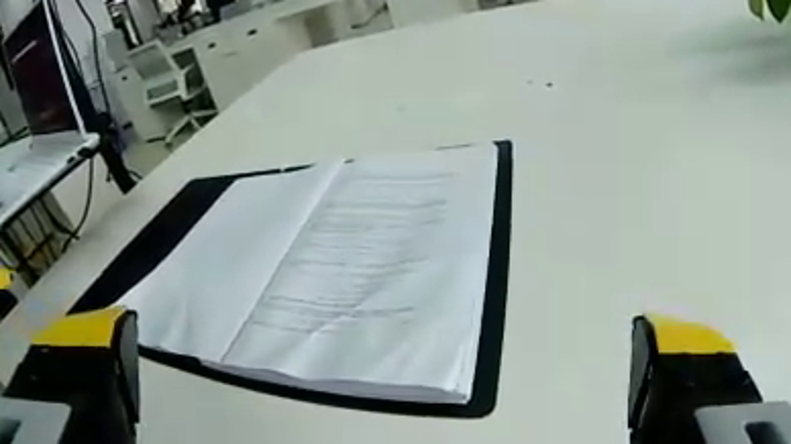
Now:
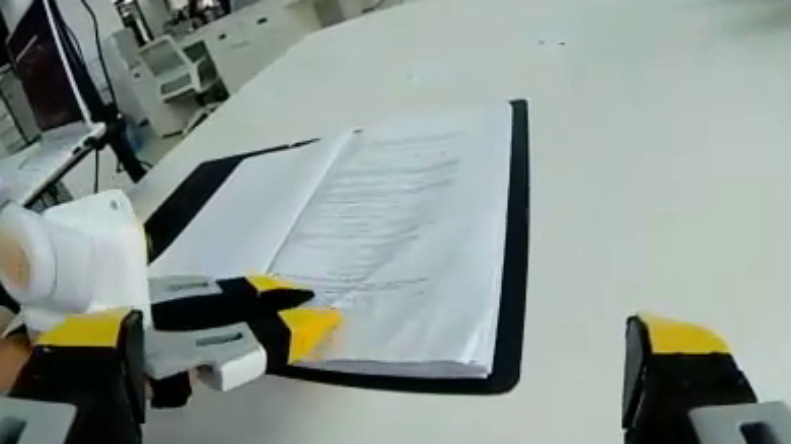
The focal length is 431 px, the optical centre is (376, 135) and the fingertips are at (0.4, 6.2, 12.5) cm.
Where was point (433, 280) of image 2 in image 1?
[419, 310]
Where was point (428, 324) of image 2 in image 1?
[414, 351]
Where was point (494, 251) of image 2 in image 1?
[476, 286]
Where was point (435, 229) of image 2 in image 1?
[422, 263]
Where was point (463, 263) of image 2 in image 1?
[448, 296]
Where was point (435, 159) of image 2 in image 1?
[423, 198]
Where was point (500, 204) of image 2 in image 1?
[483, 242]
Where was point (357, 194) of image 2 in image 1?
[348, 225]
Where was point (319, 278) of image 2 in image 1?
[310, 301]
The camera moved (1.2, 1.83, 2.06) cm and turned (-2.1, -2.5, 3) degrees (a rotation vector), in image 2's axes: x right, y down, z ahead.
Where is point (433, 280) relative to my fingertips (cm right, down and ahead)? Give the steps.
Same point in image 1: (419, 310)
Lens distortion: too large to triangulate
Depth by eye ~ 25.9 cm
Right of the camera ~ 3.6 cm
Down from the camera ~ 9.1 cm
Offset = (right, down, depth) - fingertips = (3.6, 9.1, 25.9) - (0.4, 6.2, 12.5) = (3.2, 2.9, 13.4) cm
If I closed now, would that point be between the fingertips? no
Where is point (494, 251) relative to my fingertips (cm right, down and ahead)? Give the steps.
Same point in image 1: (476, 286)
Lens distortion: too large to triangulate
Depth by eye ~ 26.1 cm
Right of the camera ~ 7.5 cm
Down from the camera ~ 7.4 cm
Offset = (right, down, depth) - fingertips = (7.5, 7.4, 26.1) - (0.4, 6.2, 12.5) = (7.1, 1.2, 13.6) cm
If I closed now, would that point be between the fingertips? no
